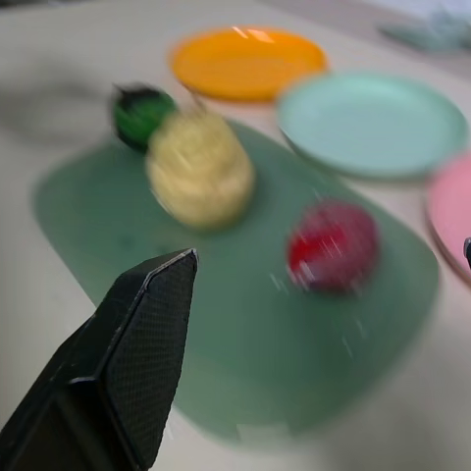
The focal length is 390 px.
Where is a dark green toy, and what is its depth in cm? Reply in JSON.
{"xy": [140, 107], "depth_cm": 32.2}
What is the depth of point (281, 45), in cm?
53.8
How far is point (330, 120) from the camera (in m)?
0.415
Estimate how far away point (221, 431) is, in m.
0.195
